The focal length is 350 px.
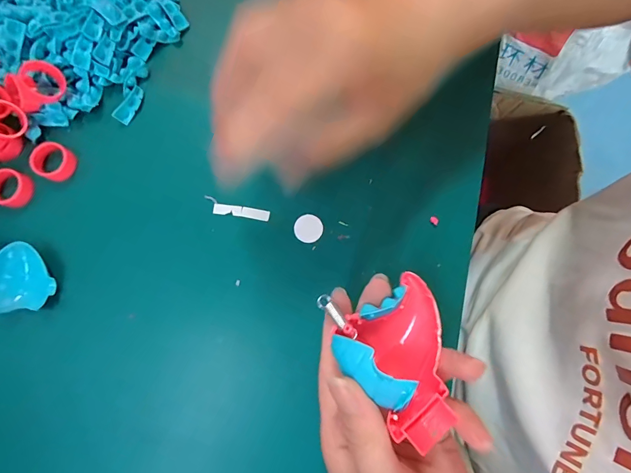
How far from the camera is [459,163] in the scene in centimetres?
26.0

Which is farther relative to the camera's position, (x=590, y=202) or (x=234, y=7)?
(x=234, y=7)

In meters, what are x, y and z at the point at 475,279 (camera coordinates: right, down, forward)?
(0.162, 0.044, 0.360)

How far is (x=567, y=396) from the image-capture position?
9.23 inches

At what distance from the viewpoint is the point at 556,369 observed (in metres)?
0.249

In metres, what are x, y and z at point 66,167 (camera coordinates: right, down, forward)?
(-0.180, -0.050, 0.255)

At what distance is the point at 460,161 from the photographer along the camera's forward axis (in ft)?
0.852

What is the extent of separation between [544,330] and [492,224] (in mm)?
172

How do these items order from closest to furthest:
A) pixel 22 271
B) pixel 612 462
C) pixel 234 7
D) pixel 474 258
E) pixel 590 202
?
pixel 612 462 → pixel 22 271 → pixel 590 202 → pixel 234 7 → pixel 474 258

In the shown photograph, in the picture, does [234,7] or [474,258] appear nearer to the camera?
[234,7]

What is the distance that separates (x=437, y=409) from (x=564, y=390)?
14.0 cm

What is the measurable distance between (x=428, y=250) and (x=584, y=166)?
22.73 inches

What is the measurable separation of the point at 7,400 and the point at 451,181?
0.456 meters

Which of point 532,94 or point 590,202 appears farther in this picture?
point 532,94

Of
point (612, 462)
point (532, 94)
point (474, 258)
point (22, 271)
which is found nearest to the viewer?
point (612, 462)

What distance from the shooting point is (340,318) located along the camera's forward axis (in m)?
0.183

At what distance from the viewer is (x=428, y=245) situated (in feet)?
0.827

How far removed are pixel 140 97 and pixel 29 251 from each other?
0.433 ft

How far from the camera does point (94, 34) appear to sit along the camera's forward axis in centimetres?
25.5

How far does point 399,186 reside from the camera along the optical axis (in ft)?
0.849

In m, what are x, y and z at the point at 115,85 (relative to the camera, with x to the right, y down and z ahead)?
(-0.148, -0.112, 0.262)

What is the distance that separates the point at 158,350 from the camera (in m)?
0.521
